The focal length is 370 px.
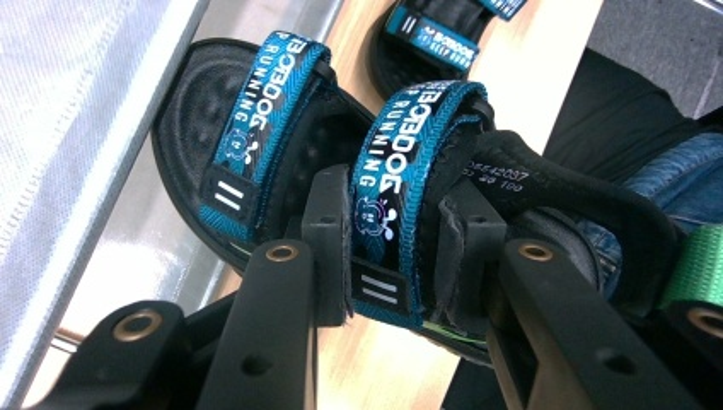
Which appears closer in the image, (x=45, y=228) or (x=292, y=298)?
(x=292, y=298)

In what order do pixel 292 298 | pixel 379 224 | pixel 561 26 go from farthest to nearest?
pixel 561 26 > pixel 379 224 > pixel 292 298

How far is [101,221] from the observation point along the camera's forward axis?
0.368 ft

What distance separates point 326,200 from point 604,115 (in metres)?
0.430

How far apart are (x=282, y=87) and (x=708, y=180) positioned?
1.389 feet

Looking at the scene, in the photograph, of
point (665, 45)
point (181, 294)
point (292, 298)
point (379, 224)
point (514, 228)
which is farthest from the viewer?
point (665, 45)

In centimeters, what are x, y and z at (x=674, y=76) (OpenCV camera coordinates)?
(92.7, -38.3, 108.9)

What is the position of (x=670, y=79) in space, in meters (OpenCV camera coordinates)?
(0.916, -0.372, 1.087)

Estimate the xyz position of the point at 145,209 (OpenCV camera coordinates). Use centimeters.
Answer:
(-17.1, 0.3, 29.1)

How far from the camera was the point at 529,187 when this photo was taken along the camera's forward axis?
0.108m

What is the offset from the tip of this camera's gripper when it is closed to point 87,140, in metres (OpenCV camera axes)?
(-0.086, -0.014, 0.001)

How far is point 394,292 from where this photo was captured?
3.68 inches

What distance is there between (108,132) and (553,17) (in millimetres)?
358

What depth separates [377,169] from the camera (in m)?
0.093

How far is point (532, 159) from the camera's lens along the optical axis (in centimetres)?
10.8

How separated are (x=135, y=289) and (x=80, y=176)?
0.712 feet

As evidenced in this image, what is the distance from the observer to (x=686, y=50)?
3.593 feet

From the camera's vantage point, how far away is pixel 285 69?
106mm

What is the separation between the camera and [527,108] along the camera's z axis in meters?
0.320

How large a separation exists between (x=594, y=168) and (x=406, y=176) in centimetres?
39.4

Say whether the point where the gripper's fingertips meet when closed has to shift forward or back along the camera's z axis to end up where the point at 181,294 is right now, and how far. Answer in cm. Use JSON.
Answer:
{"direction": "forward", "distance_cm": 18.2}

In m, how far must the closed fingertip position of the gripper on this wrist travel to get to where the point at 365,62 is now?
0.234

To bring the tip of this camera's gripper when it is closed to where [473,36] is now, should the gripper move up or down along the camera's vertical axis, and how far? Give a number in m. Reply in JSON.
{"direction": "up", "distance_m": 0.124}

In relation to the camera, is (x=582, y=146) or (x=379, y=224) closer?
(x=379, y=224)

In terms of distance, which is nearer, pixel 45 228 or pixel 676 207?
pixel 45 228

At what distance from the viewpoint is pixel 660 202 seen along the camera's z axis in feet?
1.159

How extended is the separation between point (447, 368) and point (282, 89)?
0.908 feet
